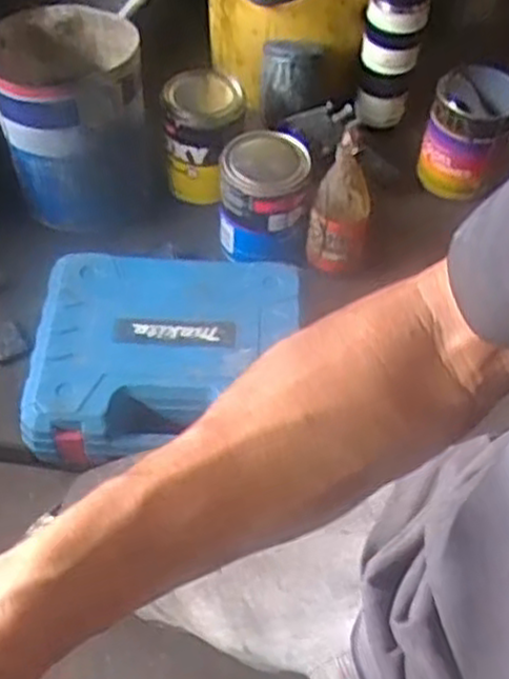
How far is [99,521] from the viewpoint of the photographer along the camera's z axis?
0.281 m

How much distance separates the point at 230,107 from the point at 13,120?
248mm

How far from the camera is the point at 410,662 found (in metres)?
0.397

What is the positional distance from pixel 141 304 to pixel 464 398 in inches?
20.27

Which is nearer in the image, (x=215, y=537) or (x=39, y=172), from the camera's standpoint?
(x=215, y=537)

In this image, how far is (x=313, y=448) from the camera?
0.319 metres

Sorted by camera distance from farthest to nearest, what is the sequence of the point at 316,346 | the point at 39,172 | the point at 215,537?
the point at 39,172, the point at 316,346, the point at 215,537

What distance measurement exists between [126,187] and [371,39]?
346 mm

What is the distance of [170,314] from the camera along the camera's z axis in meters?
0.812

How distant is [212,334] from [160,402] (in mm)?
94

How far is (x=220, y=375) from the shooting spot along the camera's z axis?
0.765 m

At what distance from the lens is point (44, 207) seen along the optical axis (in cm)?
95.1

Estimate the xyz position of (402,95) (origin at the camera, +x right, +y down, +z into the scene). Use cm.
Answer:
(19.1, -31.2, 107.3)

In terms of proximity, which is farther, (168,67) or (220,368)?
(168,67)

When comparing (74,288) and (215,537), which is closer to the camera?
(215,537)

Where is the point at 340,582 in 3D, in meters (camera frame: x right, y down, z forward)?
(0.056, 0.157, 0.500)

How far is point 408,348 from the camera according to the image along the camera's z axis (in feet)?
1.110

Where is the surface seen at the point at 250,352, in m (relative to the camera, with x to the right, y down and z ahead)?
(-0.004, 0.013, 0.786)

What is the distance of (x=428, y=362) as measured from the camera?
0.342 meters

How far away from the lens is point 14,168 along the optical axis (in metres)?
0.928

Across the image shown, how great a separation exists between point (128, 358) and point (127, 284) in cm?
9.3

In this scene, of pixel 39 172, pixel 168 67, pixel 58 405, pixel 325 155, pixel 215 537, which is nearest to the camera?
pixel 215 537

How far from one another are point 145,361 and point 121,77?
307 mm
